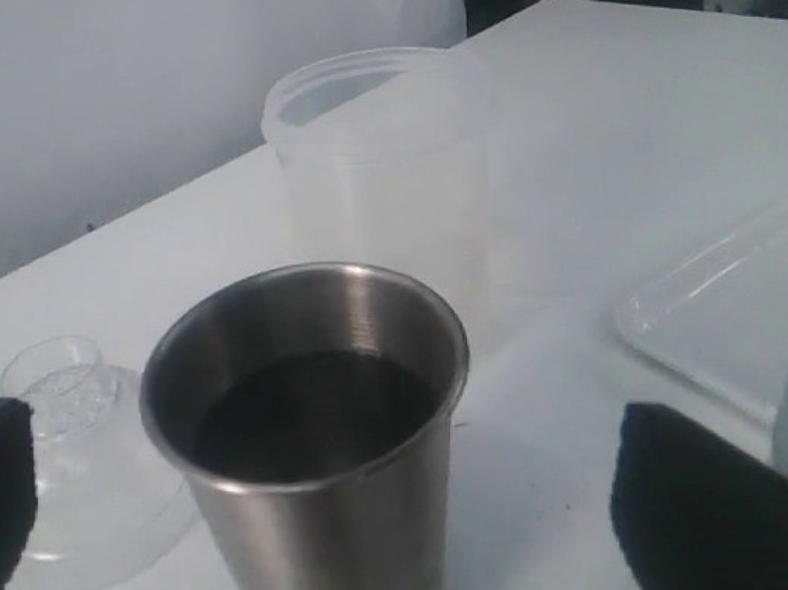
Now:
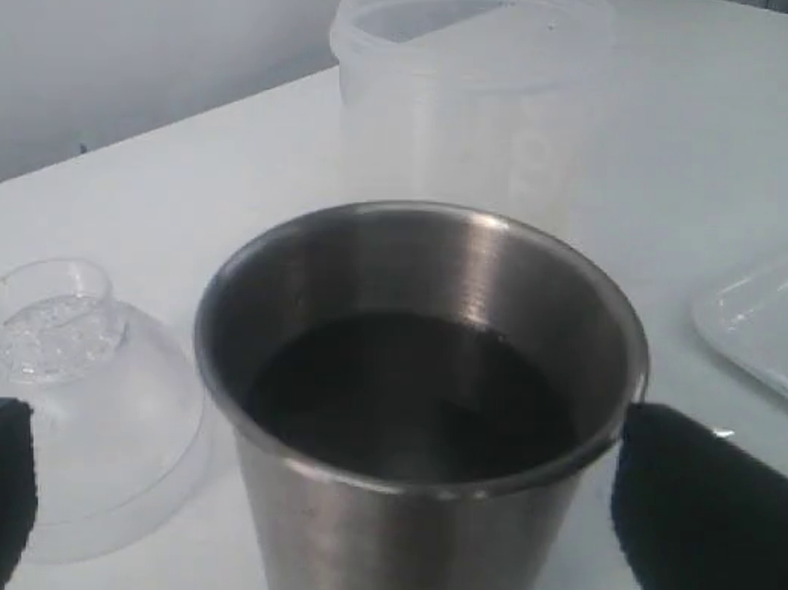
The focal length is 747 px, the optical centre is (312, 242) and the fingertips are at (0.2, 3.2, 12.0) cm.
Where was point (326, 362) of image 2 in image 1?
[258, 403]
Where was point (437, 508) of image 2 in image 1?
[326, 495]
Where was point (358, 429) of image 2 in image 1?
[291, 451]
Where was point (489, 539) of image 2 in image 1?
[371, 511]
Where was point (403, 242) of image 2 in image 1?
[299, 298]
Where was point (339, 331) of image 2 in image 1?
[266, 376]
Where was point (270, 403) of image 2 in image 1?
[218, 442]
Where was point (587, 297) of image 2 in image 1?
[430, 316]
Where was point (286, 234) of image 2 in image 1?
[207, 308]
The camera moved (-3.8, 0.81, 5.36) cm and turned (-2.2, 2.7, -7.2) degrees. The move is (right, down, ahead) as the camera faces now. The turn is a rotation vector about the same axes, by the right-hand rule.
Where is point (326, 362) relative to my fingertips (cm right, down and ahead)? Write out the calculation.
Match in image 1: (258, 403)
Lens distortion: small
Corrected for the turn = (258, 403) rotated by (2.2, -2.7, 7.2) degrees = (205, 364)
Disparity in x = 205 - 326 = -121 px
Pixels from centre = 205 - 312 = -107 px
Depth = (focal length * move right - pixels from centre * move ahead) / disparity = (747 * (-3.8) - (-107) * 5.36) / (-121) = (-2838.6 - (-573.52)) / (-121) = -2265.08 / (-121) = 18.7 cm
Right of the camera = (x - centre x) * depth / focal length = (326 - 312) * 18.7 / 747 = 0.4 cm
Down from the camera = (y - centre y) * depth / focal length = (362 - 242) * 18.7 / 747 = 3.0 cm
From the fingertips = (right, down, depth) - fingertips = (0.4, 3.0, 18.7) - (0.2, 3.2, 12.0) = (0.2, -0.2, 6.7) cm
Is that point where the fingertips would close? no
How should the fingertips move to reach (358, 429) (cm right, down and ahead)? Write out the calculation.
Match in image 1: (291, 451)
Lens distortion: small
Corrected for the turn = (291, 451) rotated by (2.2, -2.7, 7.2) degrees = (232, 415)
Disparity in x = 232 - 358 = -126 px
Pixels from centre = 232 - 312 = -80 px
Depth = (focal length * move right - pixels from centre * move ahead) / disparity = (747 * (-3.8) - (-80) * 5.36) / (-126) = (-2838.6 - (-428.8)) / (-126) = -2409.8 / (-126) = 19.1 cm
Right of the camera = (x - centre x) * depth / focal length = (358 - 312) * 19.1 / 747 = 1.2 cm
Down from the camera = (y - centre y) * depth / focal length = (429 - 242) * 19.1 / 747 = 4.8 cm
From the fingertips = (right, down, depth) - fingertips = (1.2, 4.8, 19.1) - (0.2, 3.2, 12.0) = (1.0, 1.6, 7.1) cm
Is that point where the fingertips would close? no
